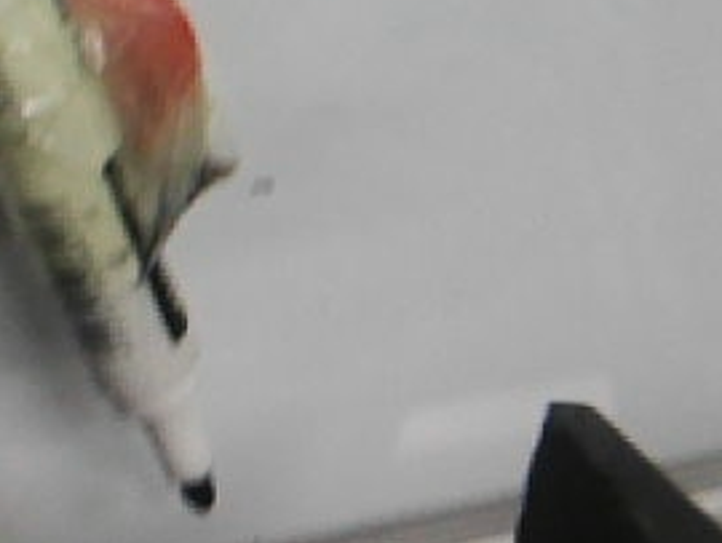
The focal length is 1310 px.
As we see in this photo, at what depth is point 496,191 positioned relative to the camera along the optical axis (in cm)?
19.8

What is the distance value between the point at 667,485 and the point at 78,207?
0.257 feet

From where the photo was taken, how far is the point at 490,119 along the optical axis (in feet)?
0.628

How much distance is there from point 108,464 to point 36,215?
2.39 inches

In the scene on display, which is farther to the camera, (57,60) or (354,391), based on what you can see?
(354,391)

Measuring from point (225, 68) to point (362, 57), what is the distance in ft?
0.063

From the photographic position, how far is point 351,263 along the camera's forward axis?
19.7cm

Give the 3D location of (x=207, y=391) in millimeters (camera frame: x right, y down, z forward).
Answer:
(-23, 18, 201)

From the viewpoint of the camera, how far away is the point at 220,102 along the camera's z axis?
0.578 ft

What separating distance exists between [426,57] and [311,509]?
8.0 cm

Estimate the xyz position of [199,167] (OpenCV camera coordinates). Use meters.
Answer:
(-0.022, -0.014, 0.178)

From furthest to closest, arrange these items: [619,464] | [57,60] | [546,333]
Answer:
[546,333], [57,60], [619,464]

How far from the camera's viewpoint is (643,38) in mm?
193

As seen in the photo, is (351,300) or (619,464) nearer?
(619,464)

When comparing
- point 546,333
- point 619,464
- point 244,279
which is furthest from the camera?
point 546,333

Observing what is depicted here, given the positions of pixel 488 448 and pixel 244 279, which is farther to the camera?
pixel 488 448

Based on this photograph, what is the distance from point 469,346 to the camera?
0.697 feet

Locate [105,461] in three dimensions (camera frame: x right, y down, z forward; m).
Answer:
(-0.039, 0.029, 0.202)

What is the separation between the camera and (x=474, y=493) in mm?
231

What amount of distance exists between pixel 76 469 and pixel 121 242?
0.055m

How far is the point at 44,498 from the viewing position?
0.202 m

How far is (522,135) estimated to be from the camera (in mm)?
194

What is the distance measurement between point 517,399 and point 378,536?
0.109ft
